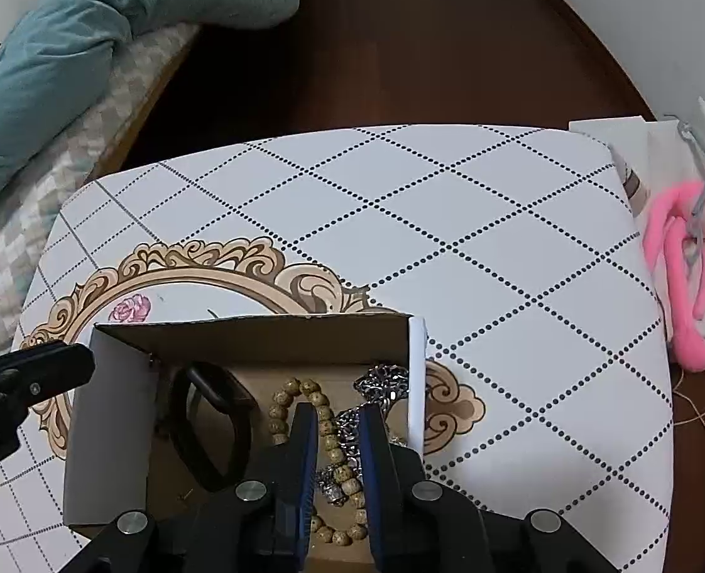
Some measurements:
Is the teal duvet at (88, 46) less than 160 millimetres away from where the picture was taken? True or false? false
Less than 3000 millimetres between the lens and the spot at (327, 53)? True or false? true
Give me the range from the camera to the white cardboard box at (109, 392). 188 millimetres
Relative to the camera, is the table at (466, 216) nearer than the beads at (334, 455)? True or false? false
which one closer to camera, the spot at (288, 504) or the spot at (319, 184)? the spot at (288, 504)
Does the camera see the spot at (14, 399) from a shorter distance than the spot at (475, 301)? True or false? true
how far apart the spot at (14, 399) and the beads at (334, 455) 155 millimetres
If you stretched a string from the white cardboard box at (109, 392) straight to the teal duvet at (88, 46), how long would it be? 504 millimetres
